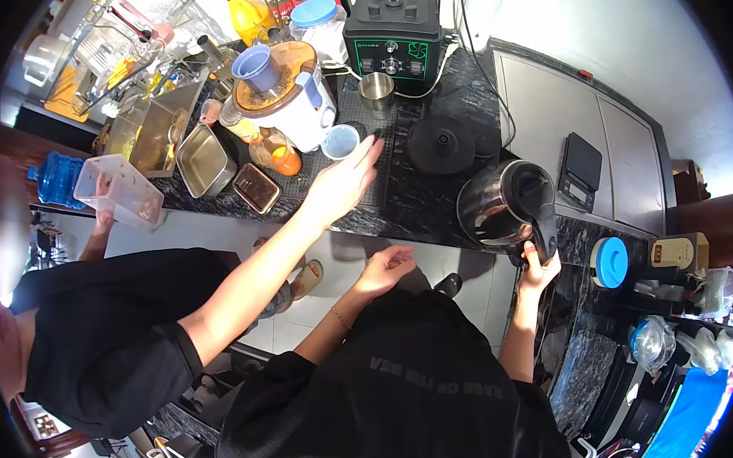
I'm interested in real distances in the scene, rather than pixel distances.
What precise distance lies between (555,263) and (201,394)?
158.3cm

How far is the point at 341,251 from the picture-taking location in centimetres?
143.6

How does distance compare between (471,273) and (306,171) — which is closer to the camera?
(306,171)

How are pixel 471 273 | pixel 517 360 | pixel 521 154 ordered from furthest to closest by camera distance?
pixel 471 273 → pixel 521 154 → pixel 517 360

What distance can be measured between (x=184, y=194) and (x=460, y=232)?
79.1 cm

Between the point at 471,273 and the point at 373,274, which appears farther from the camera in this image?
the point at 471,273

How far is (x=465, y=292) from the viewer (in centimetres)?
133.0

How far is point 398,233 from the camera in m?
0.550

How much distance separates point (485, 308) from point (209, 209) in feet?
4.603

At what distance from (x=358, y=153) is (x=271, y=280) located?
23.1cm

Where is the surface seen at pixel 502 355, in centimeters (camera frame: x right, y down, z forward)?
(24.7, 22.5, 37.5)

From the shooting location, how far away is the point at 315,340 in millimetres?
361

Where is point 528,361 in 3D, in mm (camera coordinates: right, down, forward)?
(283, 225, 336)

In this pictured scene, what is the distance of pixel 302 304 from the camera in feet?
4.746

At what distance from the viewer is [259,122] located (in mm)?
456

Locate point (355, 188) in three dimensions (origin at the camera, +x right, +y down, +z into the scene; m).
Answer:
(-0.018, -0.063, 0.393)

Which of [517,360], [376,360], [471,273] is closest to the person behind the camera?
[376,360]

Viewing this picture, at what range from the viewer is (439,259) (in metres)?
1.367

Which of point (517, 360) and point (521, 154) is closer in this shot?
point (517, 360)

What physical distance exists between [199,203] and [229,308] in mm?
489

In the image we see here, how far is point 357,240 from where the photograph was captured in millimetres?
1409

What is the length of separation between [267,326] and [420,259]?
1018 millimetres

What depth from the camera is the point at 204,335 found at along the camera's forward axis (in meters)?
0.267
